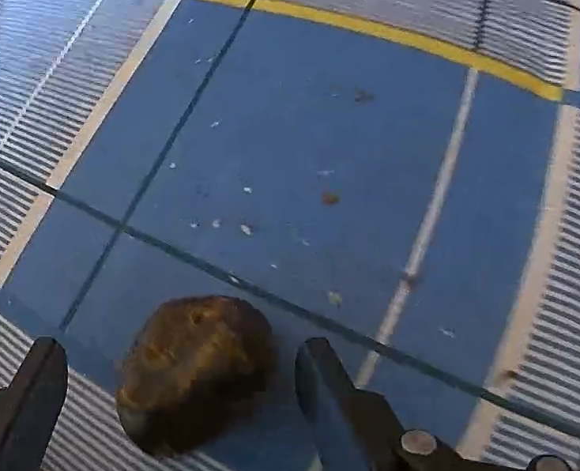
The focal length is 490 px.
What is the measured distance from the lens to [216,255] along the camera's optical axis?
0.156 meters

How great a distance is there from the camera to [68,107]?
18.4 cm

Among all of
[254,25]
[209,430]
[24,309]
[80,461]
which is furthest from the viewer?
[254,25]

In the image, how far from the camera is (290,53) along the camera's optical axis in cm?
17.9

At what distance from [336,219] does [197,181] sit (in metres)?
0.050

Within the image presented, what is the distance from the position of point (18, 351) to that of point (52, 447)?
0.038m

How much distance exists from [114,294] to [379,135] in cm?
10.5

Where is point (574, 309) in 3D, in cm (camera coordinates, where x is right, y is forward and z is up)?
(9.2, 13.4, -2.3)

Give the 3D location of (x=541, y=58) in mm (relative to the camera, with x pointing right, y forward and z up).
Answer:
(102, 162, 65)

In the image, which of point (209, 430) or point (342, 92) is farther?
point (342, 92)

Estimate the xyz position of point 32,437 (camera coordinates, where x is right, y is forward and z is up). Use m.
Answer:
(-0.050, 0.083, -0.042)

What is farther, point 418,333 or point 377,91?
point 377,91

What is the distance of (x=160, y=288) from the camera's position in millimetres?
154

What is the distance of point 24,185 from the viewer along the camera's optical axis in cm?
17.4

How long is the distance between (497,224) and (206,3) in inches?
5.84

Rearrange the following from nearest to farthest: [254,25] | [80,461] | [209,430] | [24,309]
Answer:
[209,430] < [80,461] < [24,309] < [254,25]

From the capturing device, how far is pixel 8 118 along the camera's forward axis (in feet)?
0.614

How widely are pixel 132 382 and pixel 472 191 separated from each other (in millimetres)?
118

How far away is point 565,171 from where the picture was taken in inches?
5.85

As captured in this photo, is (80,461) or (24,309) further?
(24,309)

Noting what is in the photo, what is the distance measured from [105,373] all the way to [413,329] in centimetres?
9.8

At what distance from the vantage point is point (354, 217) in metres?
0.155

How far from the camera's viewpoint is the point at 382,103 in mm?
166
